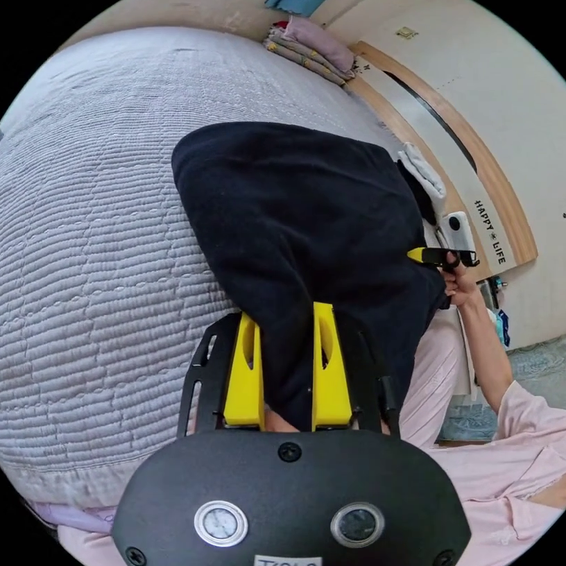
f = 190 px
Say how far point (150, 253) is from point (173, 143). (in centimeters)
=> ~18 cm.
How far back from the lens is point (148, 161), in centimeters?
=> ~19 cm.
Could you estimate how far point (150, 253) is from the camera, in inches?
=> ~6 in.
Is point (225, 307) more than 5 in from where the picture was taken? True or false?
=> True.
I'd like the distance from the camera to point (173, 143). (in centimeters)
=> ~21 cm.
